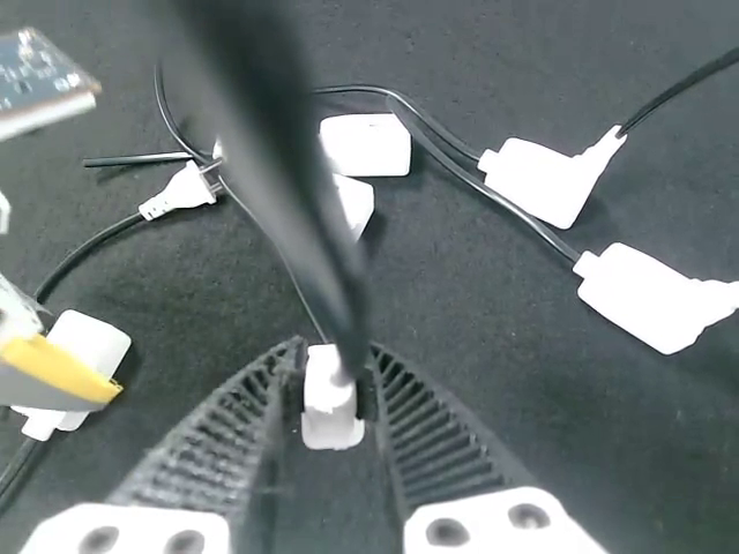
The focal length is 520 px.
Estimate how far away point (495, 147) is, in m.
0.284
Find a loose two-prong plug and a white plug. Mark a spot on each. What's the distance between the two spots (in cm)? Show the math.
Loose two-prong plug: at (179, 200), depth ≈ 28.4 cm
White plug: at (331, 409), depth ≈ 11.9 cm
Difference in the image plane ≈ 11.5 cm
Depth difference = 28.4 − 11.9 = 16.5 cm
Distance = √(difference in the image plane² + depth difference²) = √(11.5² + 16.5²) = 20.1 cm
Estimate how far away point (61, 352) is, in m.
0.203
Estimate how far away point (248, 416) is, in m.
0.098
